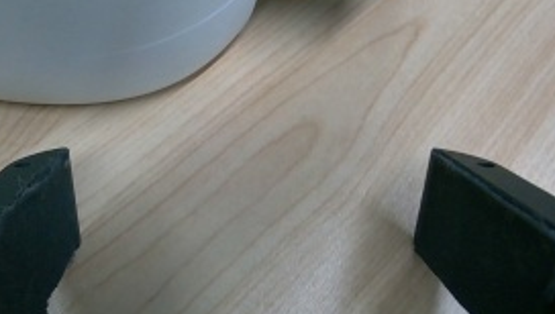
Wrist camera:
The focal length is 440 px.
How far does the point at (41, 217) lie from the point of view of this shot in centimeters? -> It's about 7.1 cm away.
At what distance from the camera does the point at (200, 21) appear in centimeters? -> Somewhere near 10.1 cm.
Find the depth of the point at (323, 221). (in centimeters) -> The point at (323, 221) sits about 10.6 cm away.
Who's closer to the camera, the point at (162, 227) or the point at (484, 92)? -> It's the point at (162, 227).
What depth would a depth sensor at the camera report for the point at (376, 35) in centimeters? -> The depth is 13.7 cm.
